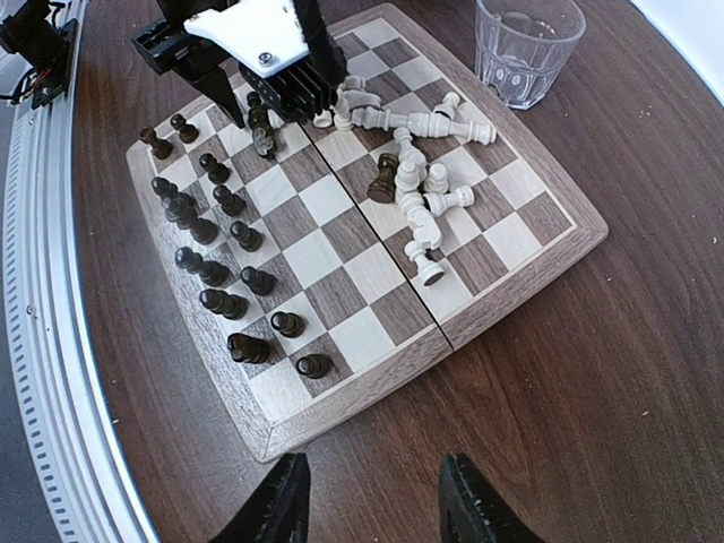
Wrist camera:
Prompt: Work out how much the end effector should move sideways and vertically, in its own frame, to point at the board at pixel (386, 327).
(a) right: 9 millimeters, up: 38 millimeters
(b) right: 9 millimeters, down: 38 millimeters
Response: b

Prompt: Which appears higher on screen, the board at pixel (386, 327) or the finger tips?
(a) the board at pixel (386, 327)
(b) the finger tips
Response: a

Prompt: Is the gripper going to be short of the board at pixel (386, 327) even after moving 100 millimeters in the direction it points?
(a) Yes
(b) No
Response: a

